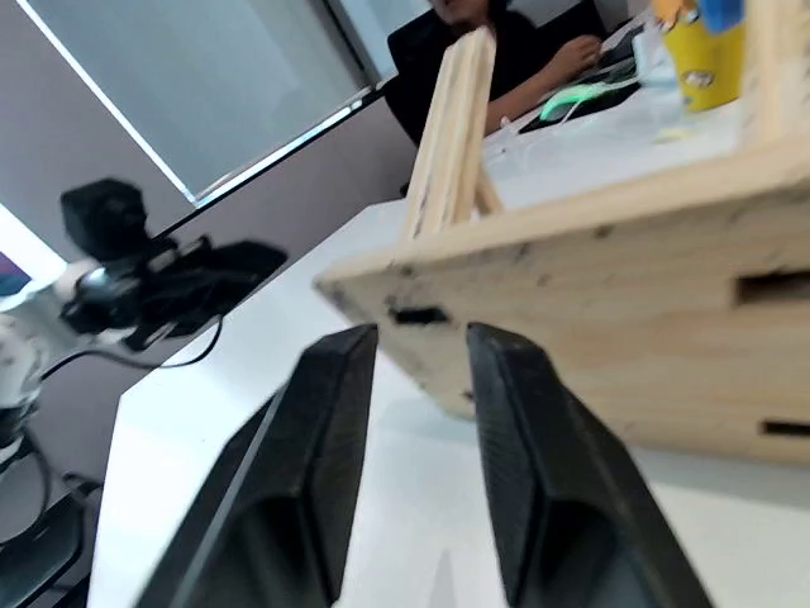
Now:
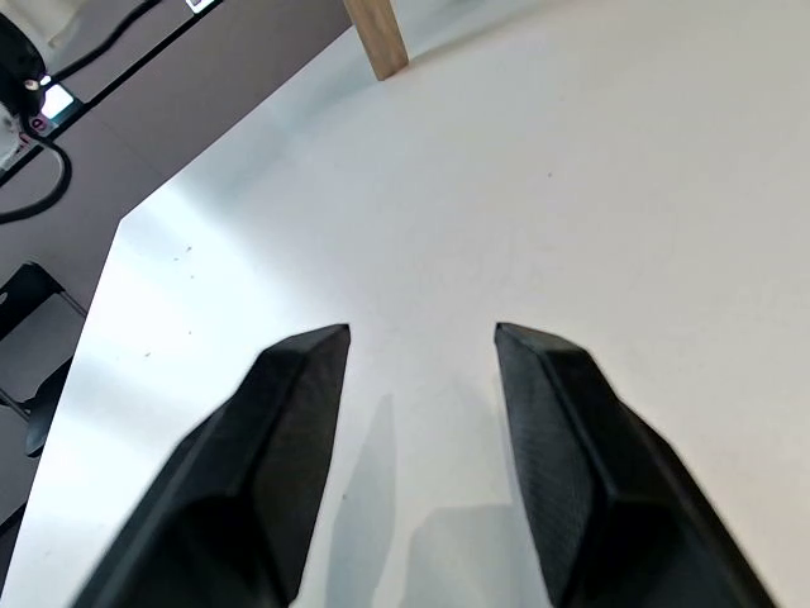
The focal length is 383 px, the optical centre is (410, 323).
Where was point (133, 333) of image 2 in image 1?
[156, 528]
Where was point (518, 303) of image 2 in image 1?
[454, 524]
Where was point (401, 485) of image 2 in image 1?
out of view
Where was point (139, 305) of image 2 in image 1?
[159, 498]
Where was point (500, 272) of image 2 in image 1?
[444, 497]
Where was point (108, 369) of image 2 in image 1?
[134, 565]
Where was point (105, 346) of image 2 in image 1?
[128, 539]
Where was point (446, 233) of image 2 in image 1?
[410, 458]
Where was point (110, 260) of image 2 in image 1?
[120, 440]
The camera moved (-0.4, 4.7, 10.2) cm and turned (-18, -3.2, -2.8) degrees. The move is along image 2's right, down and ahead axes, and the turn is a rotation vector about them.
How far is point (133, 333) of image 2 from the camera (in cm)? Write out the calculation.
In image 1: (156, 528)
Lens distortion: small
With the camera's turn undone = (156, 528) rotated by (18, 3.2, 2.8) degrees = (203, 378)
Parallax in x = 203 - 133 = 70 px
Pixels from centre = 203 - 410 = -207 px
Depth = (focal length × move right - pixels from centre × move ahead) / parallax = (383 × (-0.4) - (-207) × 10.2) / 70 = (-153.2 - (-2111.4)) / 70 = 1958.2 / 70 = 28.0 cm
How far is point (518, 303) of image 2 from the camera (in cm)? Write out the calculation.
In image 1: (454, 524)
Lens distortion: small
With the camera's turn undone = (454, 524) rotated by (18, 3.2, 2.8) degrees = (464, 391)
Parallax in y = 391 - 303 = 88 px
Pixels from centre = 391 - 323 = 68 px
Depth = (focal length × move down - pixels from centre × move ahead) / parallax = (383 × 4.7 - 68 × 10.2) / 88 = (1800.1 - 693.6) / 88 = 1106.5 / 88 = 12.6 cm
